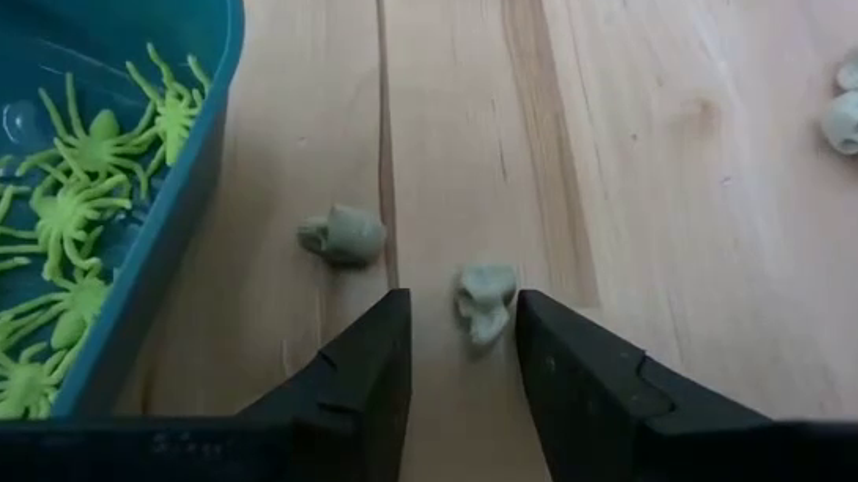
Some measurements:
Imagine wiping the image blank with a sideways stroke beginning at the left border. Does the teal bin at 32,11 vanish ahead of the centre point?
yes
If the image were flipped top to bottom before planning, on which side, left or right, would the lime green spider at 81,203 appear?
left
